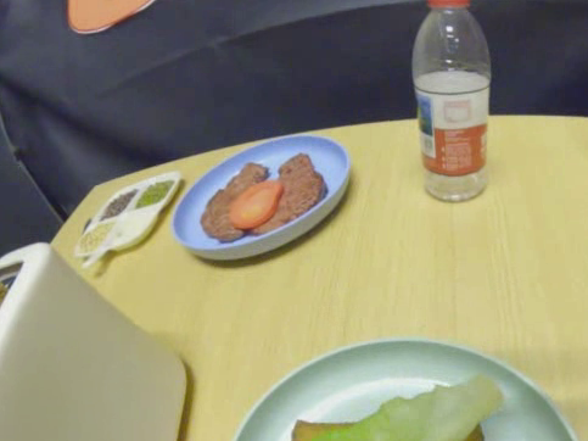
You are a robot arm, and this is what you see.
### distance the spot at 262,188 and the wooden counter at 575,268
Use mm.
318 mm

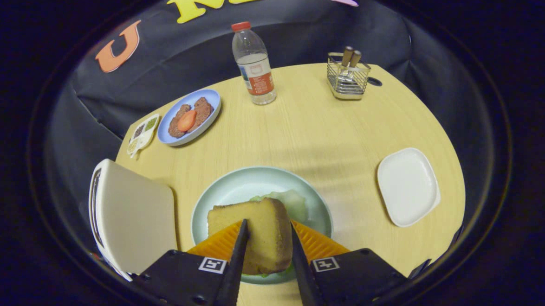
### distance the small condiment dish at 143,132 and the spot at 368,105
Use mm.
677 mm

